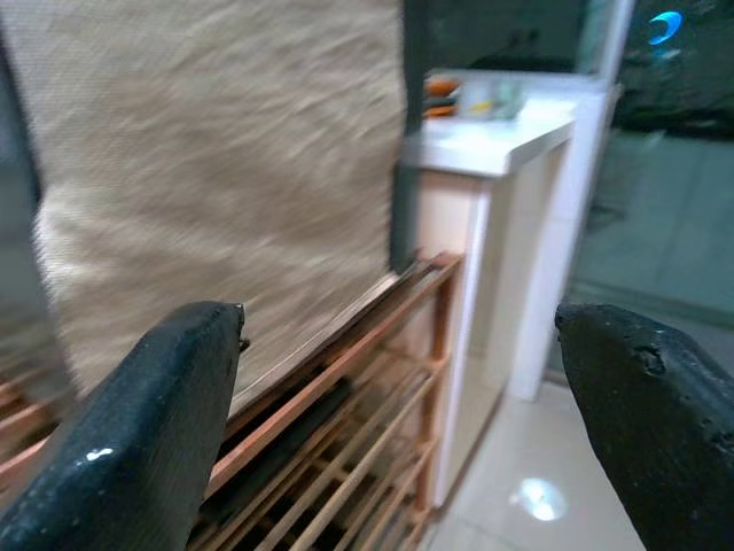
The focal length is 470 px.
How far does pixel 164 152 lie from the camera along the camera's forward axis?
23.9cm

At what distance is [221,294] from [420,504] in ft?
2.343

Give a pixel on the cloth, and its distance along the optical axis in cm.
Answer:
(207,160), 26.2 cm

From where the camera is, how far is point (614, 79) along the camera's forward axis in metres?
0.917

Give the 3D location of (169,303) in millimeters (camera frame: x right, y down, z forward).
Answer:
(-116, 19, 265)

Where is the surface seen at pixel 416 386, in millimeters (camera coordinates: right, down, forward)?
(79, 185, 733)

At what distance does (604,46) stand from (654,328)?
1015mm

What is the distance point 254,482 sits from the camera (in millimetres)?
478

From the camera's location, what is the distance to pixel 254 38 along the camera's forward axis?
270 millimetres

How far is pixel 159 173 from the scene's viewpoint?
24.1cm

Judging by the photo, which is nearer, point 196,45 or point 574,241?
point 196,45

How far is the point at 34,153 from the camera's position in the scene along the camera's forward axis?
8.20 inches

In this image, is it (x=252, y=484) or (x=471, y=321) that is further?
(x=471, y=321)

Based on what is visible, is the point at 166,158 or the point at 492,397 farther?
the point at 492,397

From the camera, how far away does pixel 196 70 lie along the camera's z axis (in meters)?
0.243

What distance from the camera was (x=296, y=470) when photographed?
1.811ft

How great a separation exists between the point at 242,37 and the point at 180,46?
43 mm

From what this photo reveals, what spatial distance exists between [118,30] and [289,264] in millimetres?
184
